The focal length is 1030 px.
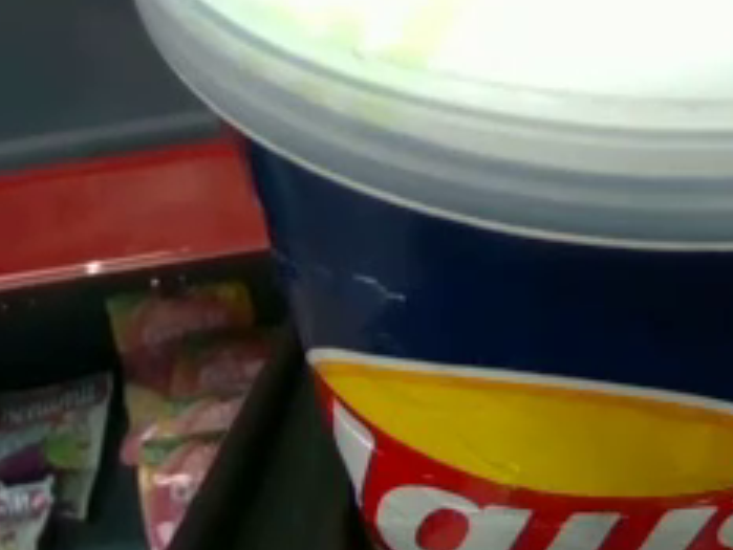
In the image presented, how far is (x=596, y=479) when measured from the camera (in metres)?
0.068

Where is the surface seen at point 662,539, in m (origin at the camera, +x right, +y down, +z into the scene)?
(0.023, 0.020, 0.074)

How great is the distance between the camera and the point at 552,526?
0.240ft

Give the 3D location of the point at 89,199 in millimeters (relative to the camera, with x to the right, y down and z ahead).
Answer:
(-92, -25, 359)

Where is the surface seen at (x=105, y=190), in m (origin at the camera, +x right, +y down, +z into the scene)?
(-0.086, -0.028, 0.357)

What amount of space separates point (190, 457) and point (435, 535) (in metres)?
0.659

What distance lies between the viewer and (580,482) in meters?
0.069

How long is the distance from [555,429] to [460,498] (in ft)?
0.039

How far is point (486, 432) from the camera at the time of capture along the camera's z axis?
6.8 cm

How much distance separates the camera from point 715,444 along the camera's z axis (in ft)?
0.215

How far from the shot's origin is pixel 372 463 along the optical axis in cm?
7.8

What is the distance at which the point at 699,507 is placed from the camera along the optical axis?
0.071 m

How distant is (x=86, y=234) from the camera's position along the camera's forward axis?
0.363m

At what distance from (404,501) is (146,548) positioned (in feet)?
2.232

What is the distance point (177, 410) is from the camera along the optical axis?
76.0cm
